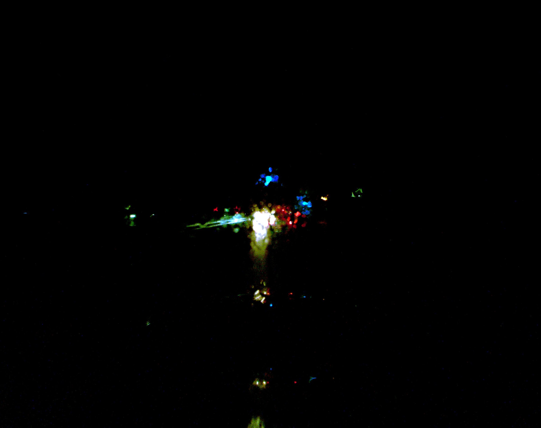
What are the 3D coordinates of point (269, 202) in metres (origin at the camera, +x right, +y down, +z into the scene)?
(-0.32, -0.64, 12.70)

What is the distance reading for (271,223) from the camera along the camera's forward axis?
12616 millimetres

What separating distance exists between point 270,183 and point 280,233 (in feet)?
37.3

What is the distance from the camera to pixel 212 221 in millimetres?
45969

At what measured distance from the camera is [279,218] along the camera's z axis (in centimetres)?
1262

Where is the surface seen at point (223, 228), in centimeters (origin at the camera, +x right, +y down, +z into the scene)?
(-1158, 352, 4650)

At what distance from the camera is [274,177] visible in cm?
2313

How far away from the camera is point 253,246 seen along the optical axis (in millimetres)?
9286

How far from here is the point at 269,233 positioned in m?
12.6

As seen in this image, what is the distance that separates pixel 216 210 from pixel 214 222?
111 inches

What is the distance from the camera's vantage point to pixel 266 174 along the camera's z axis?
22860 millimetres

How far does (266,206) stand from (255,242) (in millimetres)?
2628

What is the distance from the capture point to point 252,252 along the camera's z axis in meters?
7.99

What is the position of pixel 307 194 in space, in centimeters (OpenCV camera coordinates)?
(382, -203, 2300)

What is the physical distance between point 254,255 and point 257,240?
359cm

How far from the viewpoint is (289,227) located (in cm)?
1256
